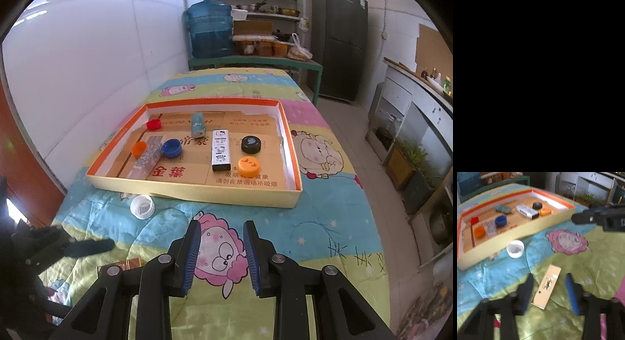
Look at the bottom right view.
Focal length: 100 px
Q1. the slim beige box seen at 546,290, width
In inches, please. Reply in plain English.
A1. To grasp the slim beige box seen at 546,290, the gripper must open about 0.7 inches.

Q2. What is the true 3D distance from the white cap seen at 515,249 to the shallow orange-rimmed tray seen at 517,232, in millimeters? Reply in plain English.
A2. As the crow flies, the white cap seen at 515,249 to the shallow orange-rimmed tray seen at 517,232 is 31 millimeters.

